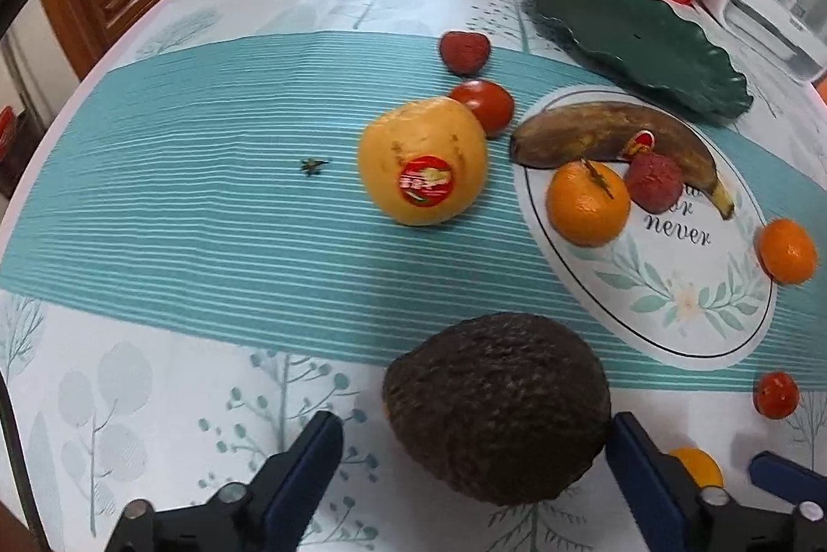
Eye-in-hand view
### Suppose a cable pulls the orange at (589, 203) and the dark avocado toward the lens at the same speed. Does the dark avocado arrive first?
yes

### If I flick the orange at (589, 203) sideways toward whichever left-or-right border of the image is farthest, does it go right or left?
left

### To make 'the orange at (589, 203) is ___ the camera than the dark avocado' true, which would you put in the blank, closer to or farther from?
farther from

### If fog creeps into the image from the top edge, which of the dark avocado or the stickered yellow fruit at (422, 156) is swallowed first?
the stickered yellow fruit

